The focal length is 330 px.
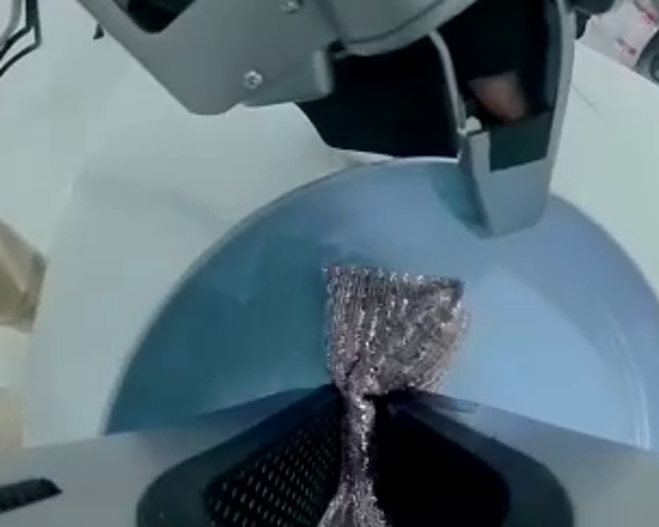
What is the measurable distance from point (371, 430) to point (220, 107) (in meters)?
0.108

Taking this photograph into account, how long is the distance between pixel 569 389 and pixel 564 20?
159mm

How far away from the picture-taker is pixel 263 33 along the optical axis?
8.1 centimetres

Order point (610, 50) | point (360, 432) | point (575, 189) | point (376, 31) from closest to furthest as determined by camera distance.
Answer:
point (376, 31)
point (360, 432)
point (575, 189)
point (610, 50)

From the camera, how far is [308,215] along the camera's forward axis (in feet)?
0.392

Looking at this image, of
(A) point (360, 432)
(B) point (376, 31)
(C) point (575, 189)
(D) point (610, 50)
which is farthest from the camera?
(D) point (610, 50)

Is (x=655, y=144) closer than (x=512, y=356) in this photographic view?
No

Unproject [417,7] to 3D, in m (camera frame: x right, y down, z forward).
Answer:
(0.018, -0.055, 0.056)

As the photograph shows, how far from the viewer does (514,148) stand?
98 millimetres

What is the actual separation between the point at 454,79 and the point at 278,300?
100mm

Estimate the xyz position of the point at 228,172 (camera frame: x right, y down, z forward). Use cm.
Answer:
(-4.7, -4.1, 14.4)

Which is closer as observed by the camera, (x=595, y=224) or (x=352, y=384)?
(x=352, y=384)

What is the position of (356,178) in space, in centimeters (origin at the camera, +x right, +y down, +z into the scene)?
(1.0, -3.3, 12.4)

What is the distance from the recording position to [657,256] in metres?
0.176

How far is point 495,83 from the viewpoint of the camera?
8.8 cm

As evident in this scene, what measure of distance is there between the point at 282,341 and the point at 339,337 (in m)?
0.034

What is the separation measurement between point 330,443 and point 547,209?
13.3cm

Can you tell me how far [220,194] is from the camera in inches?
5.52

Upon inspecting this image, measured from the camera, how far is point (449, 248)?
0.464ft

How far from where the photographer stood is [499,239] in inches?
5.60

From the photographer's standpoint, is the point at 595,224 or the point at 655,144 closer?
the point at 595,224

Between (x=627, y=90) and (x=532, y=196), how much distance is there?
329mm

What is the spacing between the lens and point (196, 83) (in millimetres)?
93
